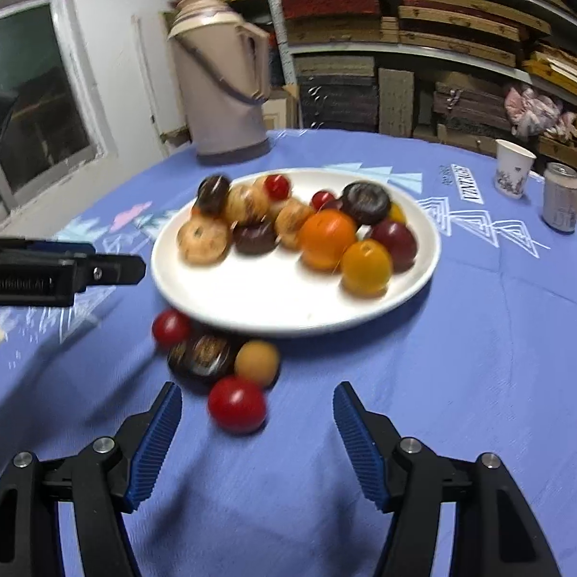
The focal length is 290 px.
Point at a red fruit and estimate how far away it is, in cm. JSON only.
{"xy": [235, 400], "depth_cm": 14.8}
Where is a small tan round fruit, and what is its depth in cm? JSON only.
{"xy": [256, 363], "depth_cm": 16.7}
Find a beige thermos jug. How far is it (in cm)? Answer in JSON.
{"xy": [214, 102], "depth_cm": 42.5}
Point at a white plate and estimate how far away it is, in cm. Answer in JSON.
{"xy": [267, 294], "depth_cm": 22.8}
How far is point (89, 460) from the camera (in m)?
0.064
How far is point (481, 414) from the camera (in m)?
0.132
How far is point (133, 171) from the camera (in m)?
1.334
